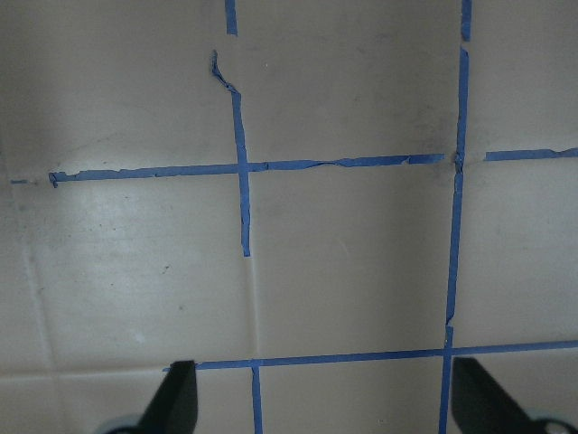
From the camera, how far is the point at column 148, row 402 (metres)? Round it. about 0.52 metres
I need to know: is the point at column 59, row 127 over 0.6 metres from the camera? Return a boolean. false
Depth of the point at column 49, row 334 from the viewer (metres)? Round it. about 0.49 metres
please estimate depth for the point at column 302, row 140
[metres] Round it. about 0.45 metres
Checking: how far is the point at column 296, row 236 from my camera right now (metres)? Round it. about 0.47 metres
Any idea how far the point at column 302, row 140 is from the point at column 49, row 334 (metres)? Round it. about 0.37 metres
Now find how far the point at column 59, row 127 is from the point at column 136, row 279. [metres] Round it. about 0.18 metres
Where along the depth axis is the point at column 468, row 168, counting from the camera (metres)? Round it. about 0.46 metres
